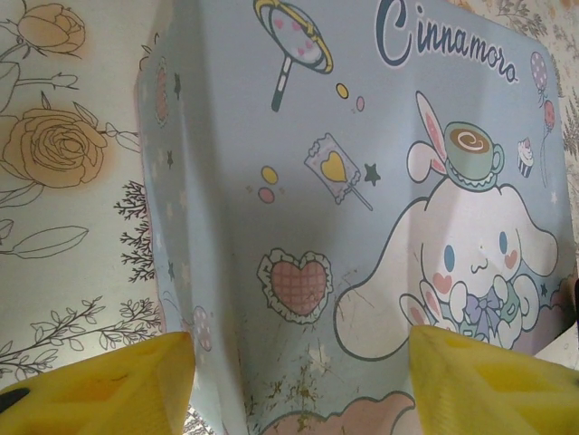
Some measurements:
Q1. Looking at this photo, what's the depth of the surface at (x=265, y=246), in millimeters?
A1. ~77 mm.

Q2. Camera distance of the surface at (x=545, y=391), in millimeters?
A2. ~60 mm.

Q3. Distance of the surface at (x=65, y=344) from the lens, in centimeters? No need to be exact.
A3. ~11 cm.

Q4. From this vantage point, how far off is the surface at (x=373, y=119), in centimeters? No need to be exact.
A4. ~9 cm.

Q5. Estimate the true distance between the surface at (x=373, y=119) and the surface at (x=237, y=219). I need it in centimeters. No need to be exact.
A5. ~5 cm.

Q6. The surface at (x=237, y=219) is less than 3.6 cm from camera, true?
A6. No.

